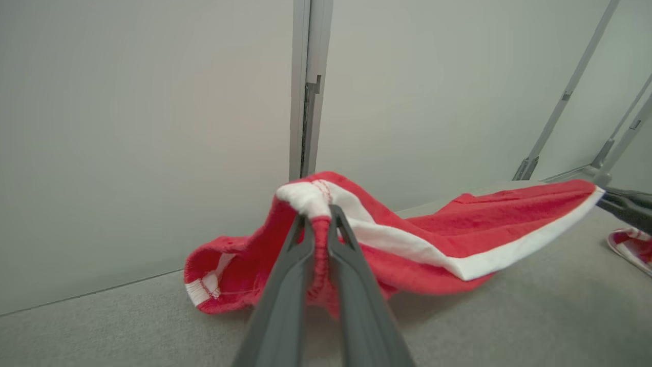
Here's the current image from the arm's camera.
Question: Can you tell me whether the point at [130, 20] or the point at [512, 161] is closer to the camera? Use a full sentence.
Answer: Out of the point at [130, 20] and the point at [512, 161], closest to the camera is the point at [130, 20].

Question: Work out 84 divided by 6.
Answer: 14

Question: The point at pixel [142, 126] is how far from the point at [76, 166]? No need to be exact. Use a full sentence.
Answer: Measured in 3D, the distance from the point at [76, 166] to the point at pixel [142, 126] is 0.12 metres.

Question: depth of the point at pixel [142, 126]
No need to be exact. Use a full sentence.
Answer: The depth of the point at pixel [142, 126] is 0.40 metres.

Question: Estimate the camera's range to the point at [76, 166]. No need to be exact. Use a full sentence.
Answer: The camera depth at the point at [76, 166] is 0.38 metres.

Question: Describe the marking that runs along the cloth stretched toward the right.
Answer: A white stripe on red.

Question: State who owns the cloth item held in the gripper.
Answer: Can't tell from the photo.

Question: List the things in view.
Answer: A red and white cloth item, dark gripper fingers, another gripper at the right edge, part of another red and white item, a grey surface and pale panels with metal posts are in view.

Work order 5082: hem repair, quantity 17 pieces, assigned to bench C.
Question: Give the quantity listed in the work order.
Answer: The work order lists a quantity of 17 pieces.

